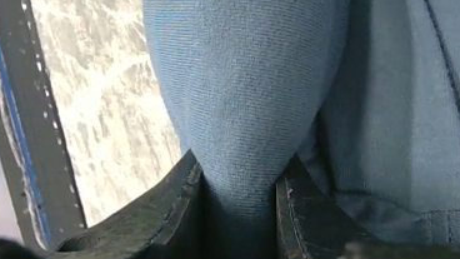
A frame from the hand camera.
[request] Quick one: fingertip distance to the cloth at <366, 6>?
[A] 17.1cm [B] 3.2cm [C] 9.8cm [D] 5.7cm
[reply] [D] 5.7cm
